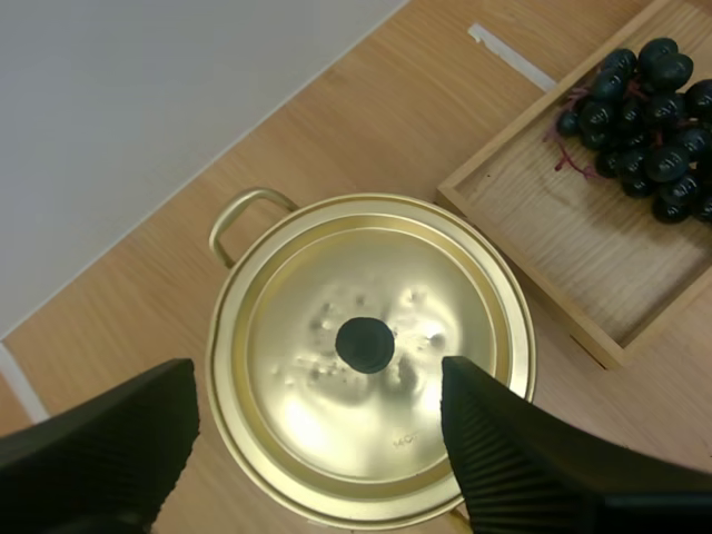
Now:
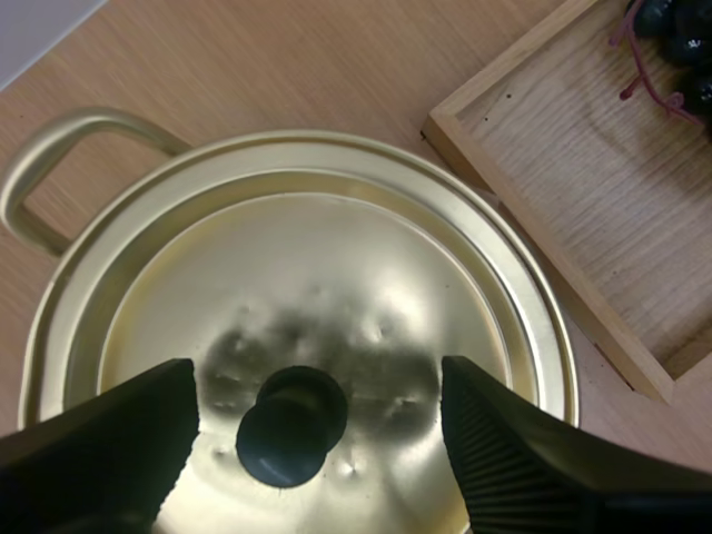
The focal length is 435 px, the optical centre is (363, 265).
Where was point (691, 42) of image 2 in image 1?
[593, 136]
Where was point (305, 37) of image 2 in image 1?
[357, 151]
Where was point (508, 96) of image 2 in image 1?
[488, 175]
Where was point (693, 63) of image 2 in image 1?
[600, 148]
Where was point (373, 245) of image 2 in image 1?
[405, 253]
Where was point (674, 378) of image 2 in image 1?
[623, 347]
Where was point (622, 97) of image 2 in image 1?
[556, 169]
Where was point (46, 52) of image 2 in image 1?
[200, 172]
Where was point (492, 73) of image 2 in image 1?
[474, 162]
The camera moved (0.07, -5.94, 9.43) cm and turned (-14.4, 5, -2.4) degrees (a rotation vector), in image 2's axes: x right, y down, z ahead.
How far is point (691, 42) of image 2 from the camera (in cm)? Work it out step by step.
Same point in image 1: (593, 136)
Lens distortion: small
With the camera's turn undone = (593, 136) rotated by (14.4, -5, 2.4) degrees = (576, 24)
Parallax in x = 576 − 691 = -115 px
Pixels from centre = 576 − 363 = 213 px
Depth = (focal length × move right − pixels from centre × move ahead) / parallax = (435 × 0.07 − 213 × 9.43) / (-115) = (30.45 − 2008.59) / (-115) = -1978.14 / (-115) = 17.2 cm
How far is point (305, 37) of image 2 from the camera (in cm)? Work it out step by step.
Same point in image 1: (357, 151)
Lens distortion: small
With the camera's turn undone = (357, 151) rotated by (14.4, -5, 2.4) degrees = (324, 21)
Parallax in x = 324 − 305 = 19 px
Pixels from centre = 324 − 363 = -39 px
Depth = (focal length × move right − pixels from centre × move ahead) / parallax = (435 × 0.07 − (-39) × 9.43) / 19 = (30.45 − (-367.77)) / 19 = 398.22 / 19 = 21.0 cm
